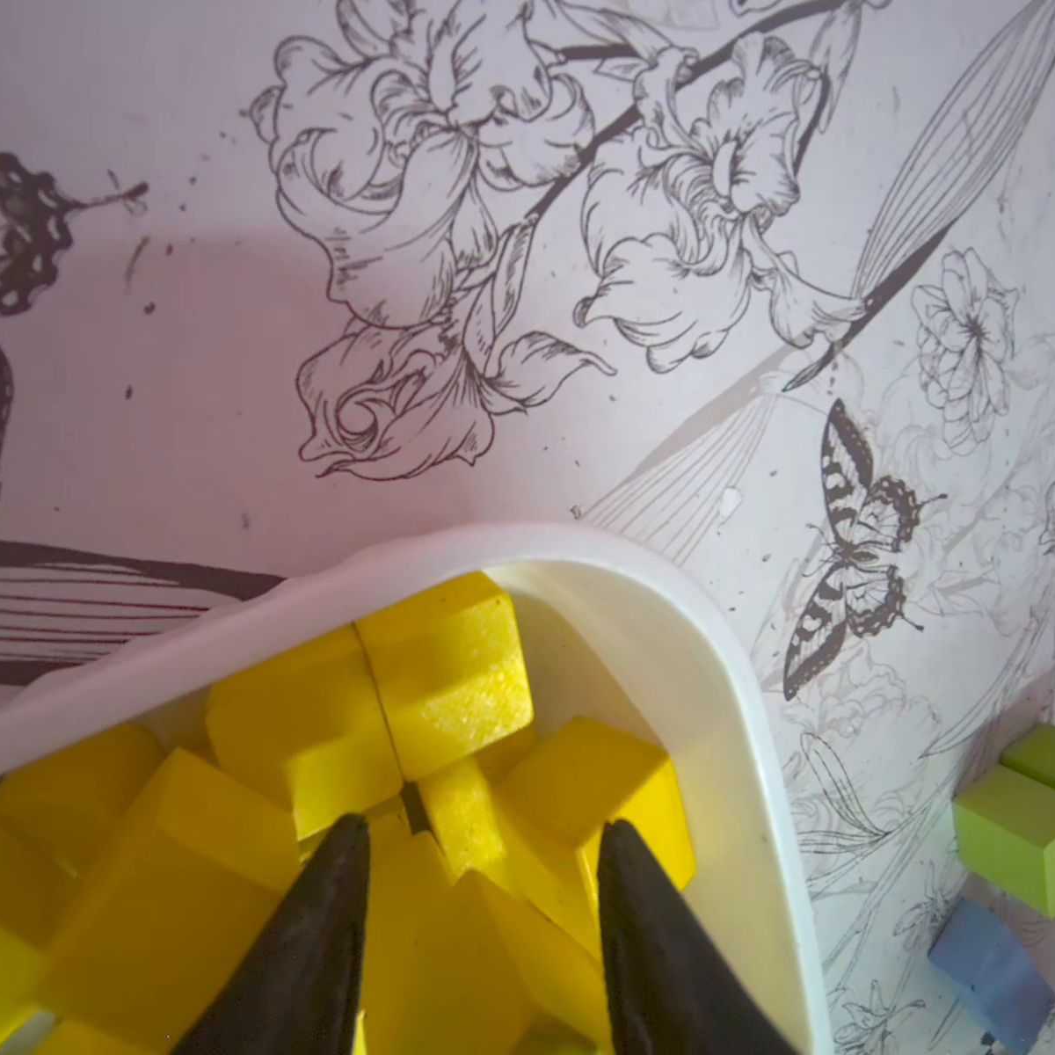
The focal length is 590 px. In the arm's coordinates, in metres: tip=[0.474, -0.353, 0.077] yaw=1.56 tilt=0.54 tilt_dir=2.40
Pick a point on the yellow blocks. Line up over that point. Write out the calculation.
Yellow blocks: pixel (448, 675)
Spot straight below the gripper: (442, 780)
Gap right in the image ≈ 0.001 m
Gap up in the image ≈ 0.020 m
Image right, in the arm's axes = (cos(yaw), sin(yaw)) = (cos(1.56), sin(1.56)) = (0.011, 1.000)
Image up, in the arm's axes = (-sin(yaw), cos(yaw)) = (-1.000, 0.011)
Move = gap right × image right + gap up × image up = 0.001 × (0.011, 1.000) + 0.020 × (-1.000, 0.011) = (-0.020, 0.001) m
Goal = tip + move = (0.474, -0.353) + (-0.020, 0.001) = (0.454, -0.352) m
Distance to move = √((-0.020)² + 0.001²) = 0.02002 m
Lined up to begin with (within 0.02 m)? 0.02002 ≥ 0.02, so no
